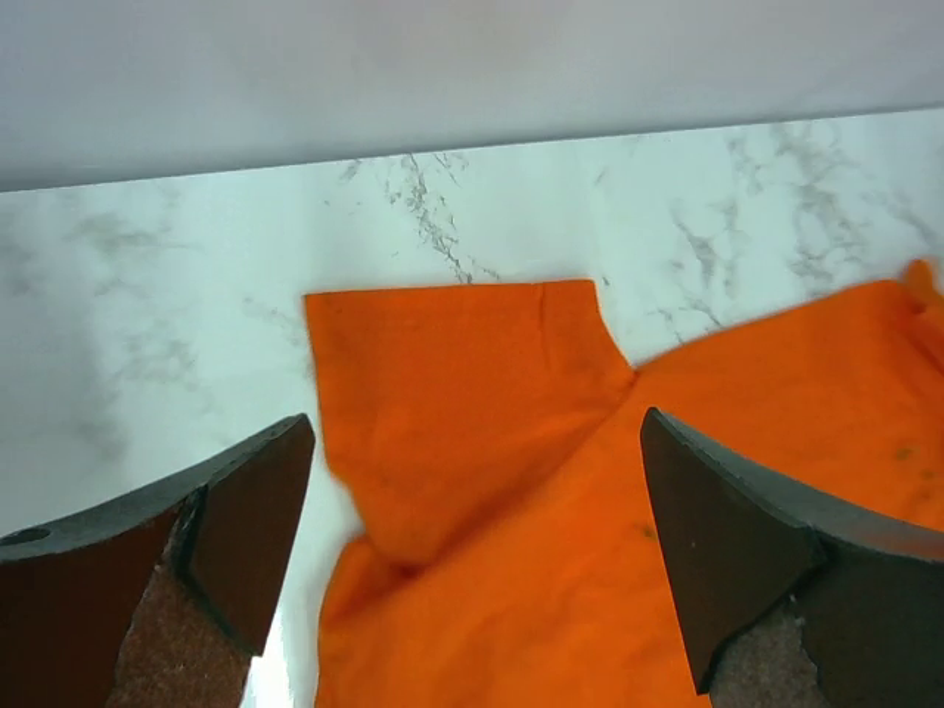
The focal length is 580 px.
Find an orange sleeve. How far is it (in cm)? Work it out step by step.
Pixel: (460, 391)
Edges: (461, 286), (492, 514)
Size in the image = √((492 − 461)² + (514 − 286)²) = 230 px
Real size ≈ 12.2 cm
Depth = focal length × real size ÷ size in the image = 580 × 12.2 ÷ 230 = 30.8 cm
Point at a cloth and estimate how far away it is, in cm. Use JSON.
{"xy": [503, 581], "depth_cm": 29.8}
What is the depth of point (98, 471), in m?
0.27
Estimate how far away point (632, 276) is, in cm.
33.9
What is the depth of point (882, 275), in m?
0.38
